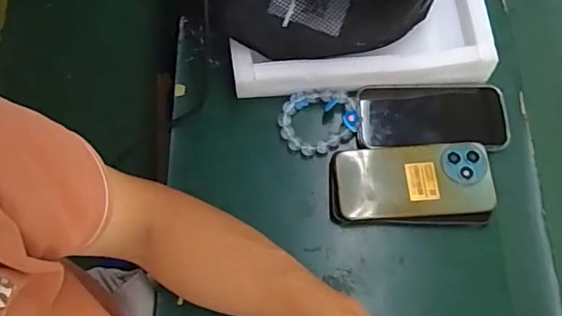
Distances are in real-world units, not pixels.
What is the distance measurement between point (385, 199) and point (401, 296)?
96 millimetres

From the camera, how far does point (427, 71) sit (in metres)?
0.548

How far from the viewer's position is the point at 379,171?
53.2 cm

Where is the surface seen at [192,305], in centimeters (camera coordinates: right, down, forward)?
(-8.8, 14.6, 50.6)

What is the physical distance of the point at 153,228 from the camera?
0.455 m

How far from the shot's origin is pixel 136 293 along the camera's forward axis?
54.1 cm

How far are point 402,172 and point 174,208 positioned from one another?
235 mm

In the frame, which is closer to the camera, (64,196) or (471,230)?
(64,196)

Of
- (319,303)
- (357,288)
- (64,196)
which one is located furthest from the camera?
(357,288)

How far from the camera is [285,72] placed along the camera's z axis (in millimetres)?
548

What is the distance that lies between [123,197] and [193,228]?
6.8cm

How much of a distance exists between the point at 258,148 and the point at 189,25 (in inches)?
6.95

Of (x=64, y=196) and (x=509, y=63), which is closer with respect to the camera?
(x=64, y=196)

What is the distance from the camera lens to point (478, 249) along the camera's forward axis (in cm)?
52.1

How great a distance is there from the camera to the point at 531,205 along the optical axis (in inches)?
21.21

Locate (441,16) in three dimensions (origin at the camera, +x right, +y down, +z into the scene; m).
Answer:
(0.183, -0.161, 0.582)

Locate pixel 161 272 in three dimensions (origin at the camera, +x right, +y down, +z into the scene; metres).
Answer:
(-0.110, 0.105, 0.470)

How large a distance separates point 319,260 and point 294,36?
23.7 centimetres

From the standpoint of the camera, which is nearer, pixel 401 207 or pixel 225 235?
pixel 225 235

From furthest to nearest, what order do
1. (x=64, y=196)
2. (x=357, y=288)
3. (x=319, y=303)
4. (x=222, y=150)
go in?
1. (x=222, y=150)
2. (x=357, y=288)
3. (x=319, y=303)
4. (x=64, y=196)

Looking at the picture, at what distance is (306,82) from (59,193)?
0.297 m

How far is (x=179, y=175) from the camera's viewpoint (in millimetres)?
558

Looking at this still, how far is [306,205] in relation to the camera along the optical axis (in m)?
0.540
